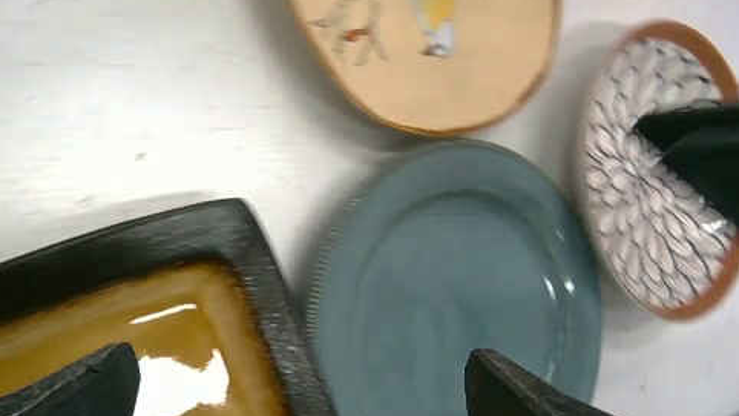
the blue-grey plate at (x=462, y=255) sideways distance from gripper (m): 0.087 right
fingertip plane to the blue-grey plate at (x=462, y=255) (m): 0.158
the brown patterned plate at (x=428, y=17) side relative to gripper (left/right): right
L/R offset from the jaws to the floral plate at (x=670, y=249) (m): 0.268 right
gripper advance needed to reach the brown patterned plate at (x=428, y=17) (m): 0.250
